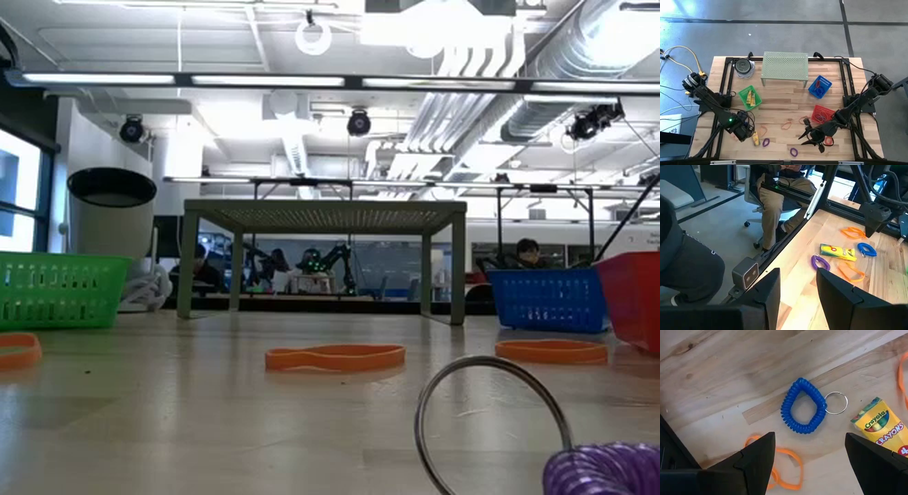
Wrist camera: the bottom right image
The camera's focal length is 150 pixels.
TCP lateral offset to the crayon box at <889, 431>	0.084 m to the right
the crayon box at <889, 431> offset from the fingertips along pointing direction	0.037 m
